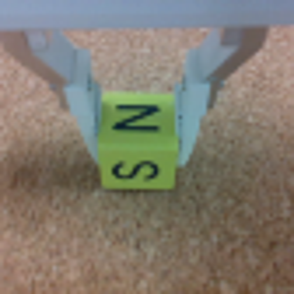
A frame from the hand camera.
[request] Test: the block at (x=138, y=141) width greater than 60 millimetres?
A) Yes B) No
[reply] B
